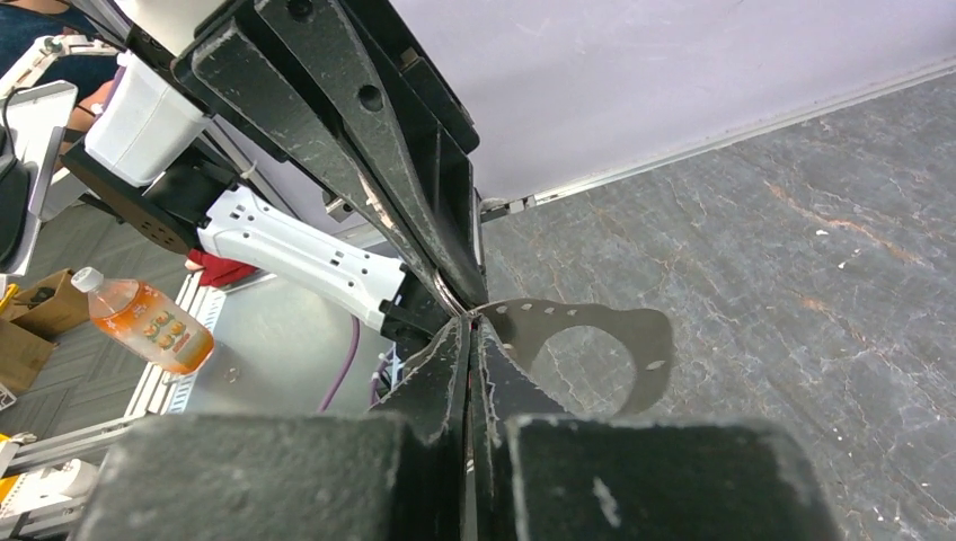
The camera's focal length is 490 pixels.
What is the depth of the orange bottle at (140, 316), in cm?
63.8
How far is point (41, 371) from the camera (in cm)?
241.4
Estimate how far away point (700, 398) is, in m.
0.459
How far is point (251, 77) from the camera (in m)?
0.154
